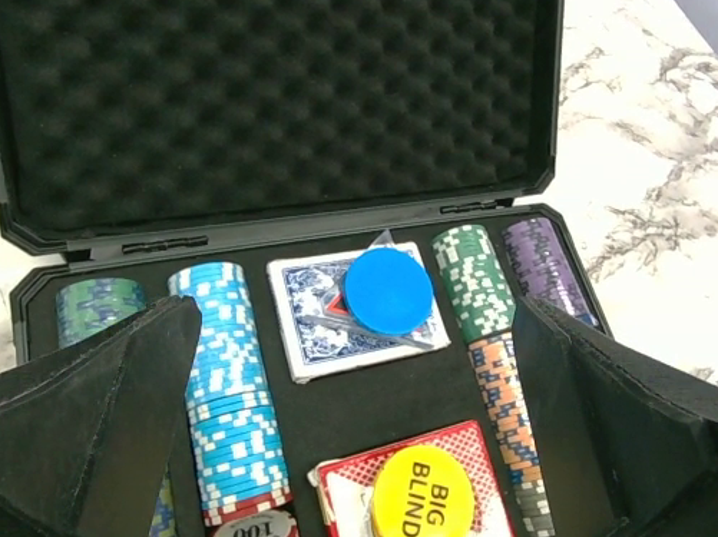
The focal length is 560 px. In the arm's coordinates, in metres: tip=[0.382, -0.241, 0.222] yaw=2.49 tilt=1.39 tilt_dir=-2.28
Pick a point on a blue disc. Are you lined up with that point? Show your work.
Blue disc: at (389, 291)
Spot straight below the gripper: (270, 415)
Gap right in the picture: about 0.055 m
Gap up in the picture: about 0.066 m
Picture right, in the arm's axes = (cos(yaw), sin(yaw)) = (cos(2.49), sin(2.49)) = (-0.795, 0.606)
Picture up, in the arm's axes = (-sin(yaw), cos(yaw)) = (-0.606, -0.795)
Move = gap right * picture right + gap up * picture up = 0.055 * (-0.795, 0.606) + 0.066 * (-0.606, -0.795) = (-0.084, -0.019) m
New position = tip + move = (0.382, -0.241) + (-0.084, -0.019) = (0.298, -0.260) m
Distance to move = sqrt((-0.084)^2 + (-0.019)^2) = 0.086 m
Lined up (within 0.02 m)? 0.086 >= 0.02, so no
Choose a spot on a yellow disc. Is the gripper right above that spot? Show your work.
Yellow disc: at (423, 506)
Spot straight below the gripper: (270, 415)
Gap right in the picture: about 0.072 m
Gap up in the picture: about -0.038 m
Picture right, in the arm's axes = (cos(yaw), sin(yaw)) = (cos(2.49), sin(2.49)) = (-0.795, 0.606)
Picture up, in the arm's axes = (-sin(yaw), cos(yaw)) = (-0.606, -0.795)
Move = gap right * picture right + gap up * picture up = 0.072 * (-0.795, 0.606) + (-0.038) * (-0.606, -0.795) = (-0.034, 0.074) m
New position = tip + move = (0.382, -0.241) + (-0.034, 0.074) = (0.348, -0.167) m
Distance to move = sqrt((-0.034)^2 + 0.074^2) = 0.081 m
Lined up (within 0.02 m)? 0.081 >= 0.02, so no
